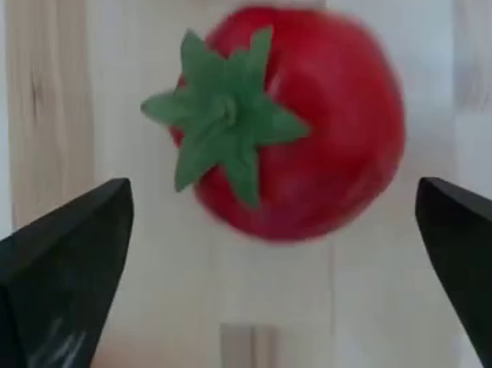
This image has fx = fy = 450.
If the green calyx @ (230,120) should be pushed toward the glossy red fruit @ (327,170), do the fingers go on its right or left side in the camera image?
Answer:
Left.
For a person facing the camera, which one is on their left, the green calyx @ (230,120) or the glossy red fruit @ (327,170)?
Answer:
The glossy red fruit.
